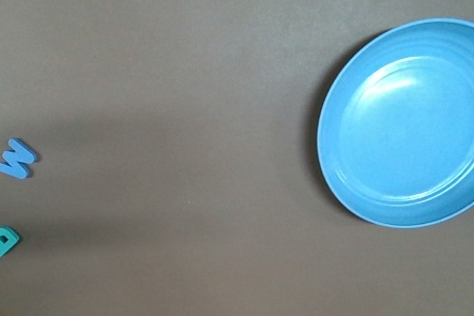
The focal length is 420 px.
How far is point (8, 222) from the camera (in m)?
0.461
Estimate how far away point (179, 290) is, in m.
0.483
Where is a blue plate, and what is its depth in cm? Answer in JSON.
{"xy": [418, 121], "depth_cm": 41.1}
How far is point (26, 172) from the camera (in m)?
0.437
